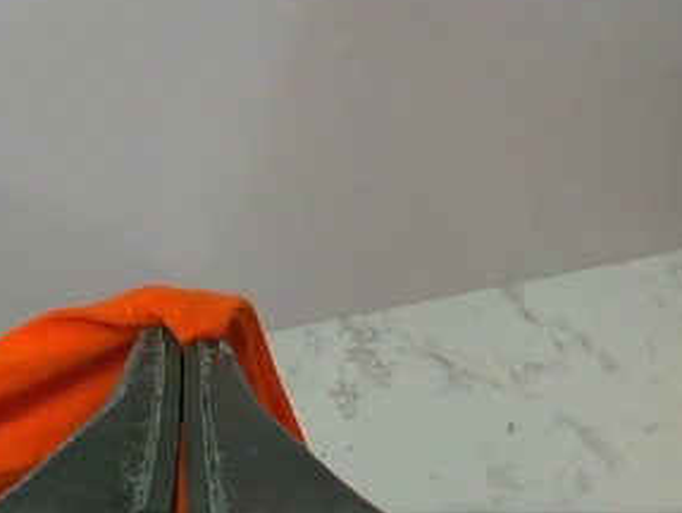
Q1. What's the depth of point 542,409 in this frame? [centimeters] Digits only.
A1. 85.5

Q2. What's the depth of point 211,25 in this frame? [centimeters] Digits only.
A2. 77.6

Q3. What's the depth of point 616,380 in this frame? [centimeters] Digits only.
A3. 85.6

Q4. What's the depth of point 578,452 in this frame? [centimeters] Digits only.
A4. 81.3

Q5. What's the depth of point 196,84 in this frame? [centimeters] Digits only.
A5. 81.4

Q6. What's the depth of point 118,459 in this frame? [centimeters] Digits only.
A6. 9.0

